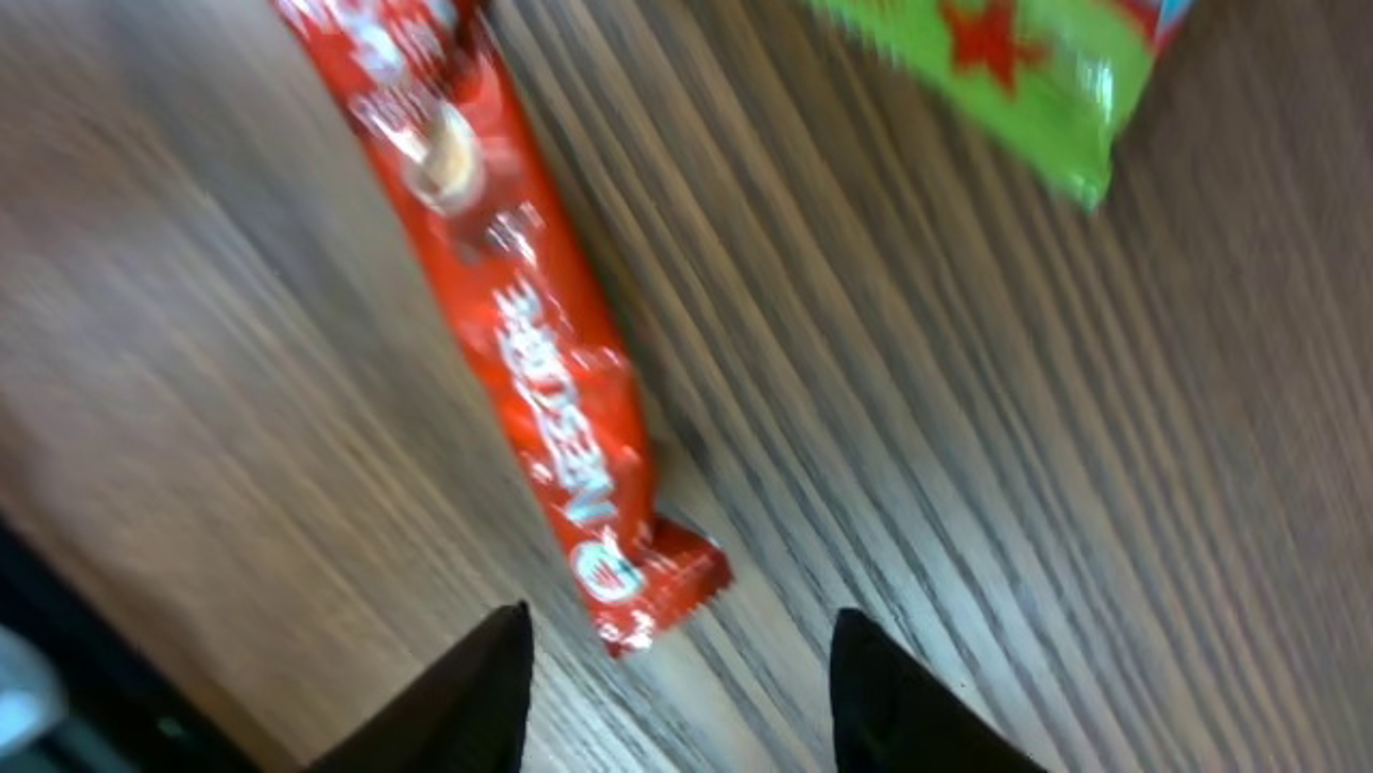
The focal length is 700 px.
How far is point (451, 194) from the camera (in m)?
0.121
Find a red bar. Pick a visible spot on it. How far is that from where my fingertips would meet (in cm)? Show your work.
Where the fingertips would meet: at (678, 640), depth ≈ 9.5 cm
Red bar: at (537, 368), depth ≈ 12.8 cm
Forward = object depth - fingertip depth = 12.8 - 9.5 = 3.3 cm
Right of the fingertips ≈ -2.6 cm
Down from the fingertips ≈ -3.8 cm
Distance = √(forward² + right² + down²) = √(3.3² + (-2.6)² + (-3.8)²) = 5.7 cm
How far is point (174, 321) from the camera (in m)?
0.136
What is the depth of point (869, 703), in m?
0.075
